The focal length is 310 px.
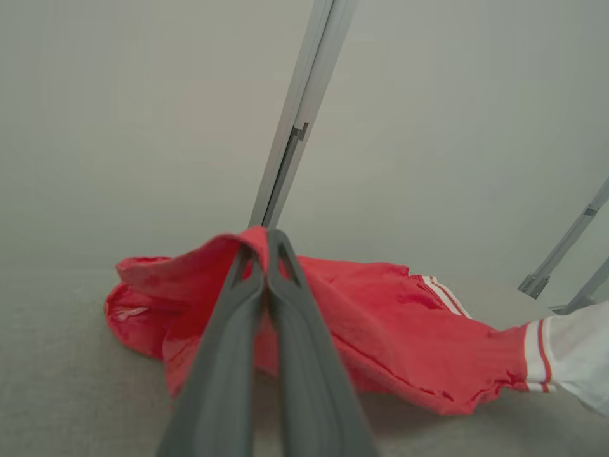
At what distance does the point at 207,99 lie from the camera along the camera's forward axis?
1.550 feet

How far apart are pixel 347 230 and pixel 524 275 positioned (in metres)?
0.790

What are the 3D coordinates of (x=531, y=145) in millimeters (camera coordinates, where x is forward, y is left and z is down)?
(798, -558, -206)

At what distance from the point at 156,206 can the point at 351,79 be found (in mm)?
412

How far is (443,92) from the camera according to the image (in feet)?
2.058

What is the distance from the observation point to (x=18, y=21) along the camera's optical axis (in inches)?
13.18

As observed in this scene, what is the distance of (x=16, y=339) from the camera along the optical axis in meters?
0.203

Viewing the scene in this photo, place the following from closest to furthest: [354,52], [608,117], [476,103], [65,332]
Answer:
[65,332]
[354,52]
[476,103]
[608,117]

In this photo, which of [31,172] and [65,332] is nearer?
[65,332]

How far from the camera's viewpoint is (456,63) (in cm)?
60.3

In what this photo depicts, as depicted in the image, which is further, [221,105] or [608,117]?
[608,117]

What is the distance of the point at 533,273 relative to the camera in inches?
44.94

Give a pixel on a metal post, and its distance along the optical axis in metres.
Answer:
(299, 114), 0.544 metres

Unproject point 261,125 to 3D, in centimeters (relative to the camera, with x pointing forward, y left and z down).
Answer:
(52.7, 7.4, -17.7)

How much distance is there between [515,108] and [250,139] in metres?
0.605

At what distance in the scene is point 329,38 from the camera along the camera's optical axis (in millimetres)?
497

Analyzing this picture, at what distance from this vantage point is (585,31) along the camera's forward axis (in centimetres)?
67.3

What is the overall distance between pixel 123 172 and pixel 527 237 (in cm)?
112.3
